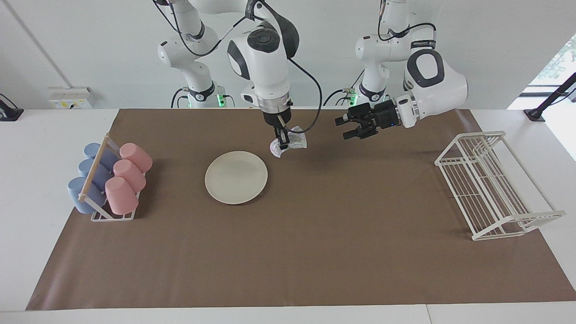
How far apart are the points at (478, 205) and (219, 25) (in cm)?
151.6
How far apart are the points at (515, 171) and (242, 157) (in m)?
1.066
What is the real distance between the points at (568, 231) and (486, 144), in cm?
40.1
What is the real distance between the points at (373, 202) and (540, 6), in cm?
159.5
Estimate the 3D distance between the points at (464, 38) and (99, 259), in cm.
213.6
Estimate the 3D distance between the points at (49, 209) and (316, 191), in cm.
92.2
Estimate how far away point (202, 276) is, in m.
0.829
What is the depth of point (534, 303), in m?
0.806
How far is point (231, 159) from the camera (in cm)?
106.7
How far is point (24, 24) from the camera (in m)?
1.507
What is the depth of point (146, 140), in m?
1.126
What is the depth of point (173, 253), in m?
0.866
